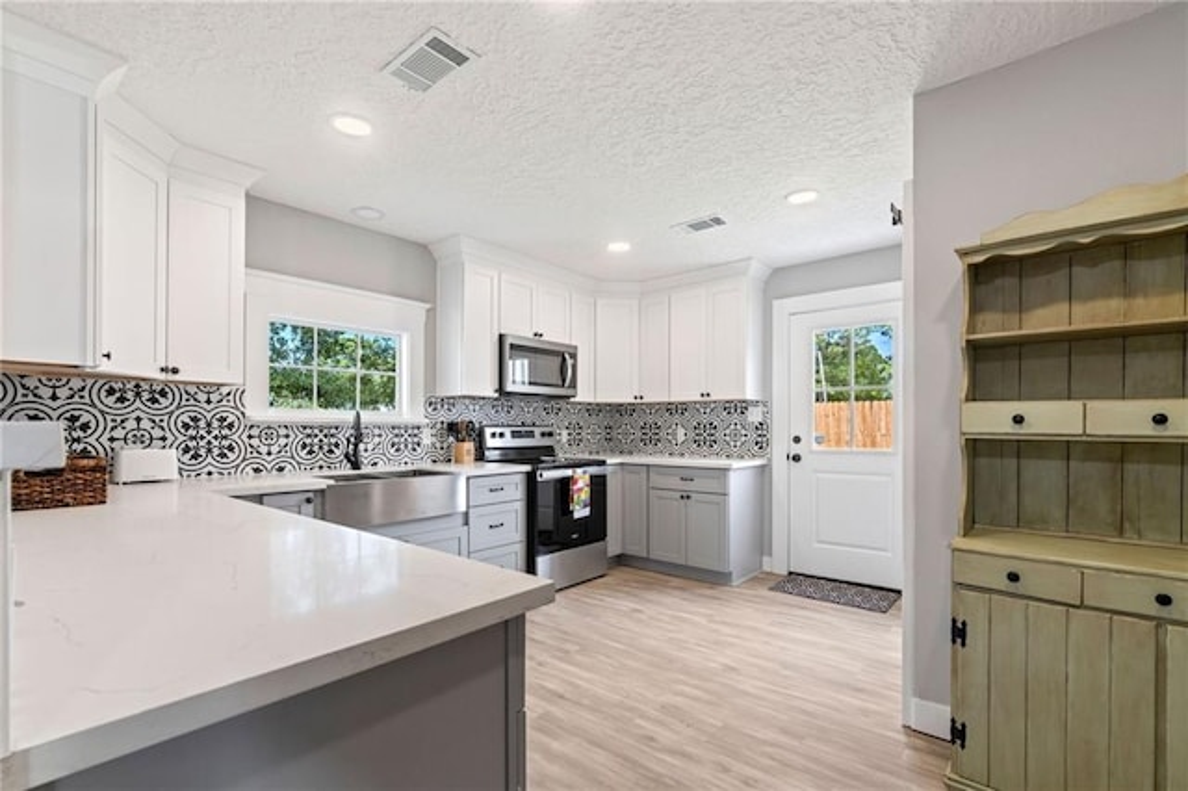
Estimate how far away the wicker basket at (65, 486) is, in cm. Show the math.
Opposite edges: (11, 485), (108, 478)
True span ≈ 32.6 cm
Span in pixels = √((108 − 11)² + (485 − 478)²) = 97 px
Focal length ≈ 570 px
Depth = focal length × true span ÷ span in pixels = 570 × 32.6 ÷ 97 = 191.6 cm
